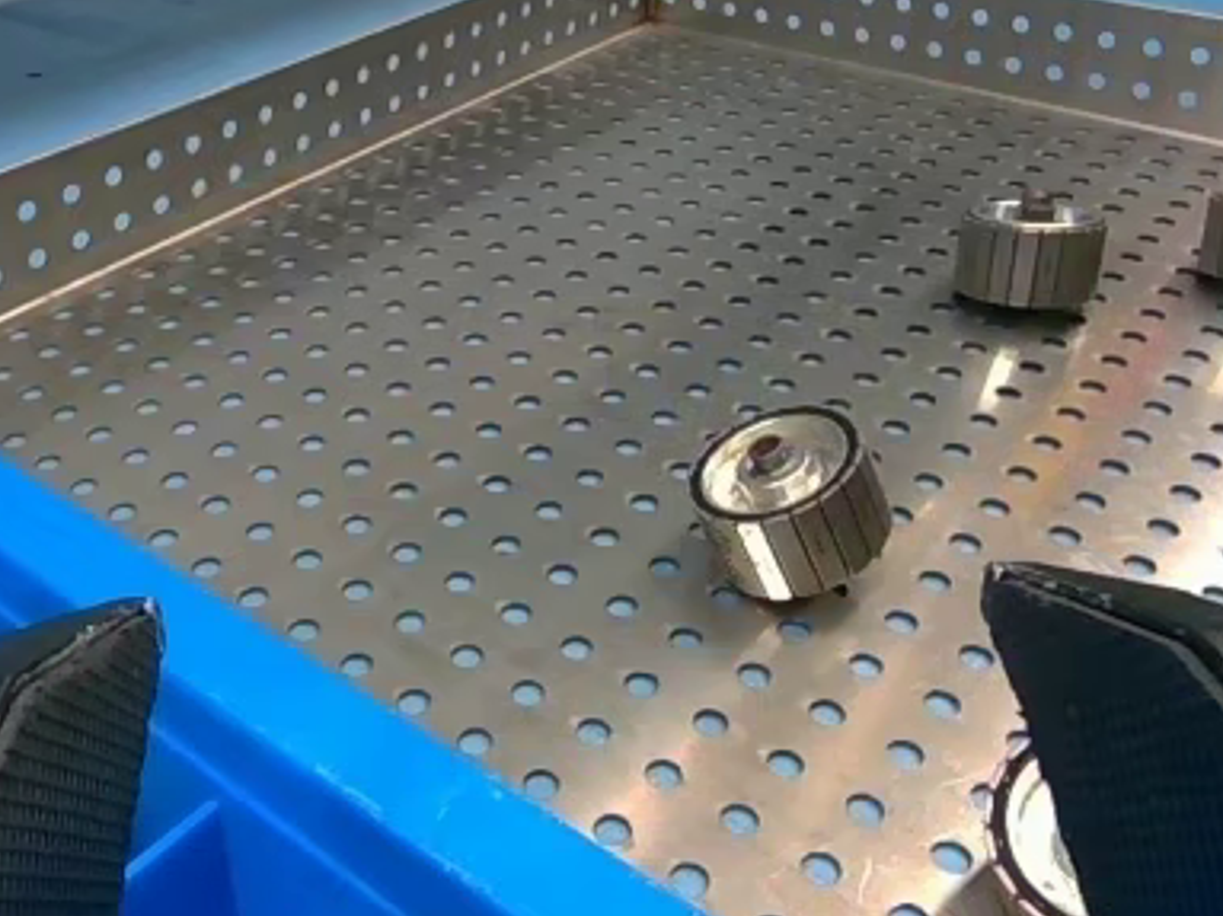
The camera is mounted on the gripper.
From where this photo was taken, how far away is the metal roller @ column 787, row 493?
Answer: It's roughly 26.6 centimetres from the lens.
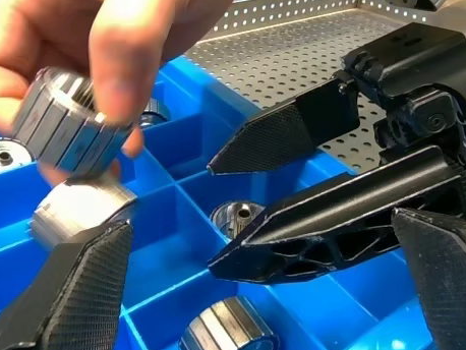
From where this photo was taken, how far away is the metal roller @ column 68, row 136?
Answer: It's roughly 12.7 centimetres from the lens.
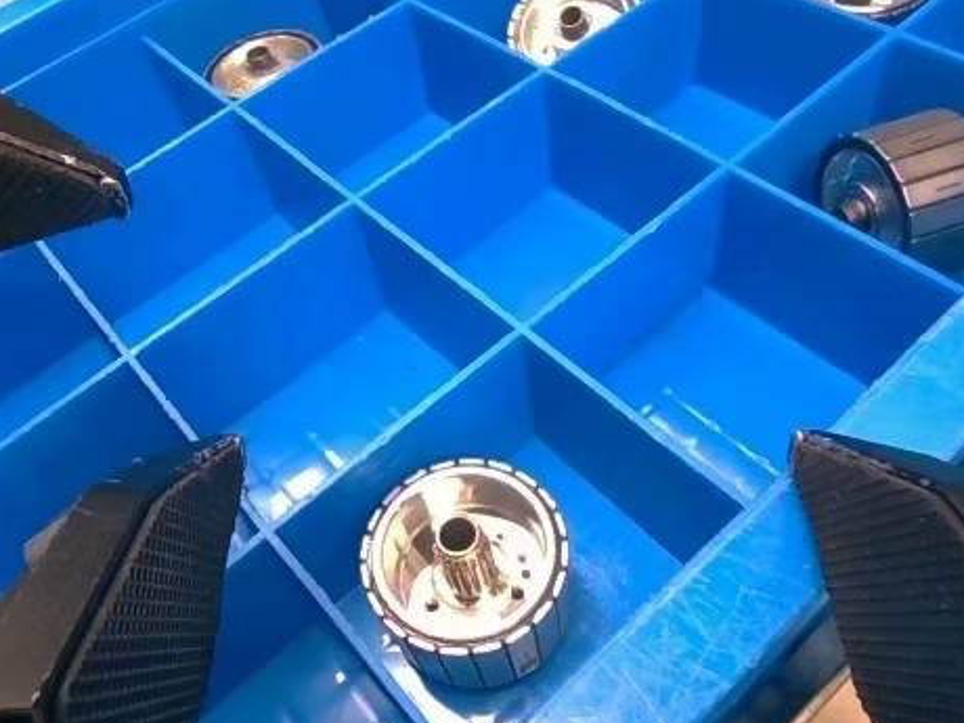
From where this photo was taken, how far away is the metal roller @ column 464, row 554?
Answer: It's roughly 13.6 centimetres from the lens.
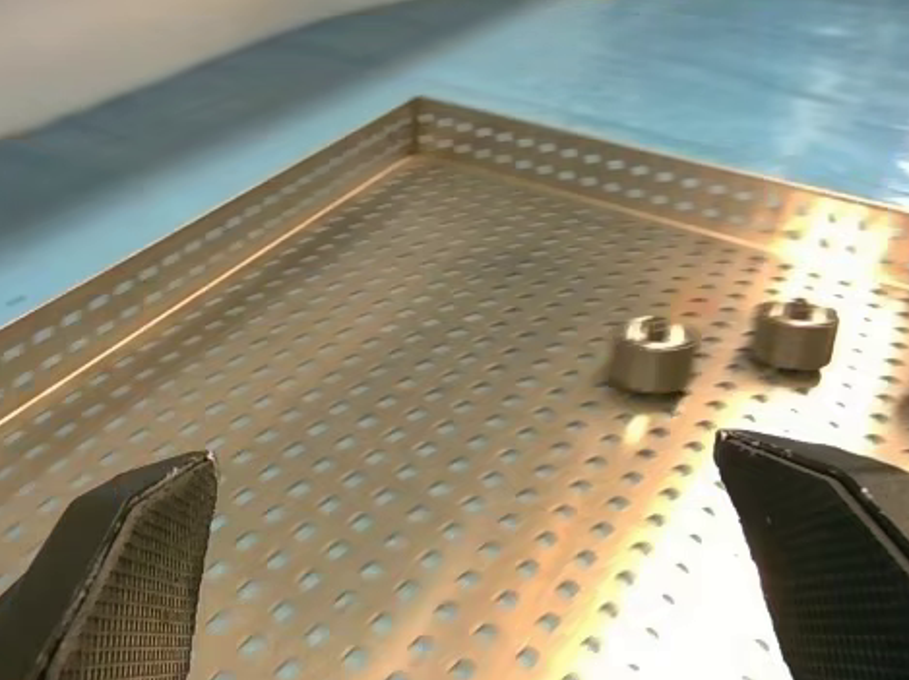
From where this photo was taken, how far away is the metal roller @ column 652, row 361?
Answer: It's roughly 33.1 centimetres from the lens.
